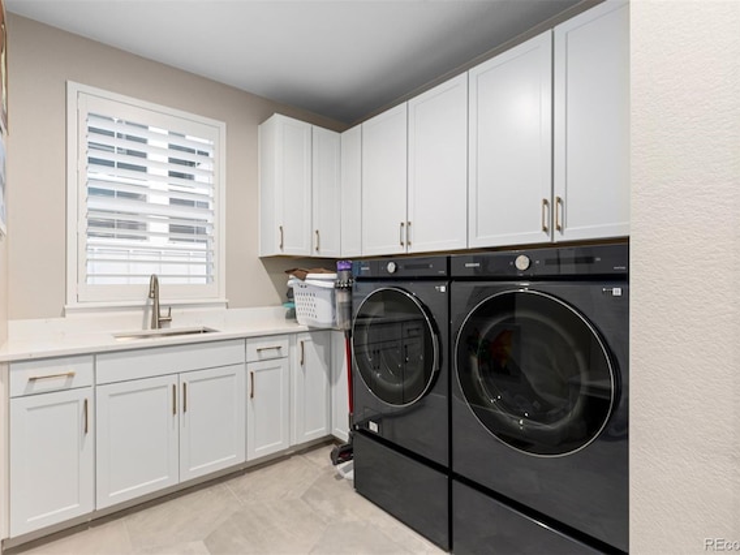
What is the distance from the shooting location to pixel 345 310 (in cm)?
263

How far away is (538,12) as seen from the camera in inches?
81.5

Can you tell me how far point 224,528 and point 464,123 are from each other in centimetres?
244

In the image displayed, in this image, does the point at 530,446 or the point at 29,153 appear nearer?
the point at 530,446

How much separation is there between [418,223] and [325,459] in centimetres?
168

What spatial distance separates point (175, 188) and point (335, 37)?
139 cm

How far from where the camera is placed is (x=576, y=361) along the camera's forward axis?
1.36 meters

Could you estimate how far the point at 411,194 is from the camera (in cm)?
255

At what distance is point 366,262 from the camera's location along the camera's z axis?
2.18 meters

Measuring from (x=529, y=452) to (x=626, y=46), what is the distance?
1.65 metres

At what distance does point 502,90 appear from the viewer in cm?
204

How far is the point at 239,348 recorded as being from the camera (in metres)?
2.41

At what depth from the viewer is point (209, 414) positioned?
2291 mm

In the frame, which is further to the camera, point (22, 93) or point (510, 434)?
point (22, 93)

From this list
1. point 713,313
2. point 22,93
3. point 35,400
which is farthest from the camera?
point 22,93

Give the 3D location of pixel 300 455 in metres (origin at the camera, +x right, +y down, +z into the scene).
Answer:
(-0.48, 1.22, 2.73)

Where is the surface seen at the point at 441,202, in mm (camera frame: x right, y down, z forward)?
(424, -447, 2368)

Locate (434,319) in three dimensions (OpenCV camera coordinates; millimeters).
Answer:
(296, 194, 1819)

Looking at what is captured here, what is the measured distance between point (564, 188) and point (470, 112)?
0.71 metres

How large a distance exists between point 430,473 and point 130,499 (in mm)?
1524

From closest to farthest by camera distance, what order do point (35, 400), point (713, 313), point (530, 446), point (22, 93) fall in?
1. point (713, 313)
2. point (530, 446)
3. point (35, 400)
4. point (22, 93)

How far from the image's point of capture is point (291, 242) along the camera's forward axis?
2.92 meters

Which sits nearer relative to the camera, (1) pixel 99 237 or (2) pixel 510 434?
(2) pixel 510 434
